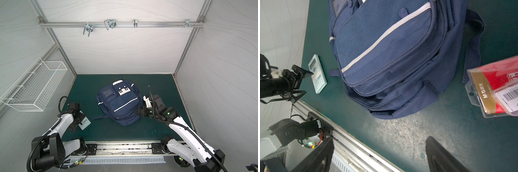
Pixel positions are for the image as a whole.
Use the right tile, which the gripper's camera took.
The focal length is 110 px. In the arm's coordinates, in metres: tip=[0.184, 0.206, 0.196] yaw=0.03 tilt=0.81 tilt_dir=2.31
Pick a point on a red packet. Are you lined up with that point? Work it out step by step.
Red packet: pixel (497, 86)
Where the gripper would land if lowered straight down: (421, 114)
Gap right in the image ≈ 0.127 m
Gap up in the image ≈ 0.054 m
Image right, in the arm's axes = (cos(yaw), sin(yaw)) = (cos(0.03), sin(0.03)) = (1.000, 0.030)
Image up, in the arm's axes = (-sin(yaw), cos(yaw)) = (-0.030, 1.000)
Move = gap right · image right + gap up · image up = 0.127 · (1.000, 0.030) + 0.054 · (-0.030, 1.000) = (0.125, 0.058) m
New position = tip + move = (0.184, 0.206) + (0.125, 0.058) = (0.309, 0.264) m
Length of the move = √(0.125² + 0.058²) = 0.138 m
Lined up (within 0.02 m)? 0.138 ≥ 0.02, so no
